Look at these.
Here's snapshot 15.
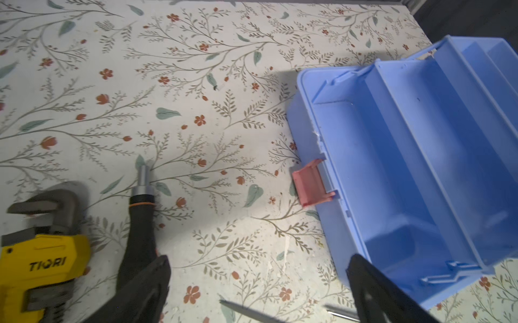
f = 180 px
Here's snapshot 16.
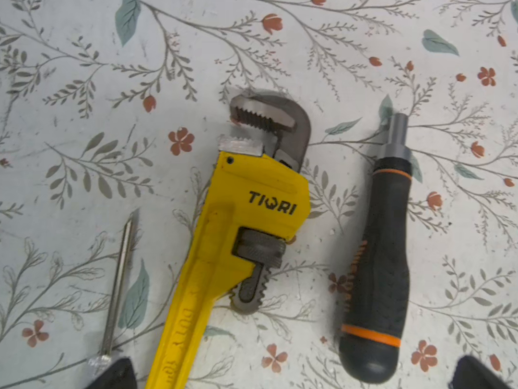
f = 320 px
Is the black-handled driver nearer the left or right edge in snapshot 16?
right
